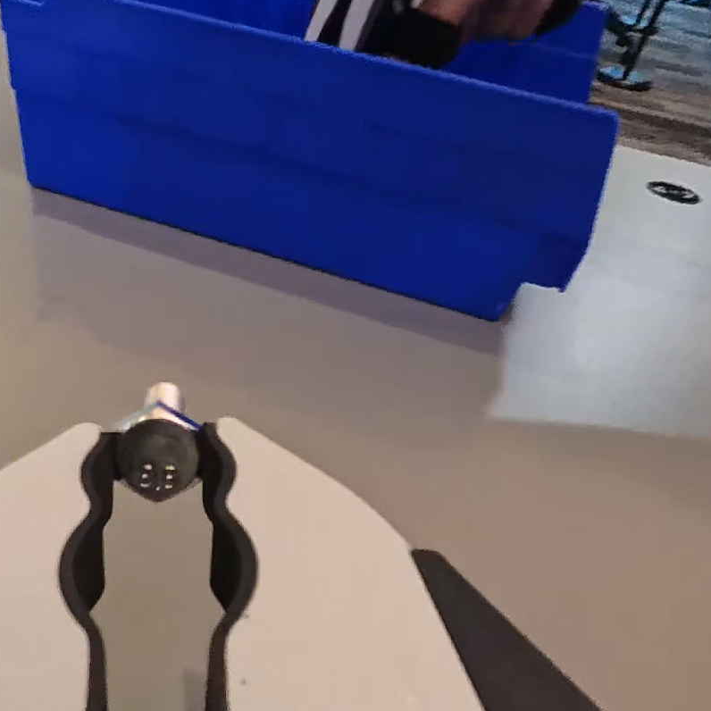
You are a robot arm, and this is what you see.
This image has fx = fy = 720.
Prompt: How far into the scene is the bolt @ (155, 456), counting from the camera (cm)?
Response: 12.6

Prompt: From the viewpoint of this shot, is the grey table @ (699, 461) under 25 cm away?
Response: Nope.

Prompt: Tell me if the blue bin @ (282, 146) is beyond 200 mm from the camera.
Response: Yep.

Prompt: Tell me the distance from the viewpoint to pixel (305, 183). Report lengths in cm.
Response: 36.7

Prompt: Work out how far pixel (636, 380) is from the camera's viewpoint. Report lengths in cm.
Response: 38.2

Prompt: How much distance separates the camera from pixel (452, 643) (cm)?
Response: 8.1

